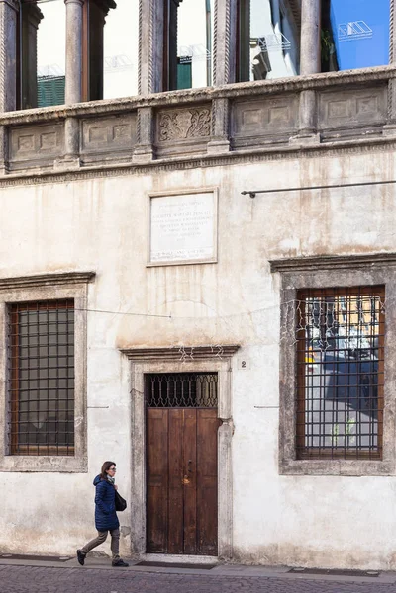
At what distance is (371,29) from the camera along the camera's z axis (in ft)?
47.8

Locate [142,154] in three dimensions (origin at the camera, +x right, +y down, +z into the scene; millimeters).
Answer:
(-757, -1922, 15133)

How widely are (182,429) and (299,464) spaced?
170 cm

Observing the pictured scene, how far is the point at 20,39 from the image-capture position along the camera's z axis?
16.7m

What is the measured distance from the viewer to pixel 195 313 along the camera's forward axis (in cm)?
1470

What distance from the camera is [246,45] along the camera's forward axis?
15.4 metres

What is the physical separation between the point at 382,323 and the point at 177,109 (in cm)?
409

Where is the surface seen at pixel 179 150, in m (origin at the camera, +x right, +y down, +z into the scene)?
(-0.25, -1.97, 15.08)

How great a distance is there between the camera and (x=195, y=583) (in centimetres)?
1302

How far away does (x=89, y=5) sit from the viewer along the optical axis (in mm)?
16219

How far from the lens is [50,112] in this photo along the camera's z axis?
51.5 feet

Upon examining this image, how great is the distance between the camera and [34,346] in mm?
15758

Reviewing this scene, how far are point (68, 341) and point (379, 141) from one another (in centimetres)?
508

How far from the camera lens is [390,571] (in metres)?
13.3

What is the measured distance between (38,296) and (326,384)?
4.28m

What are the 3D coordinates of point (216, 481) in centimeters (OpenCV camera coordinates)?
(24, 239, 1442)

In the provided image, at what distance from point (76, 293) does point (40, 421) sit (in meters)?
1.92

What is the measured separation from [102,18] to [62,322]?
4487 mm
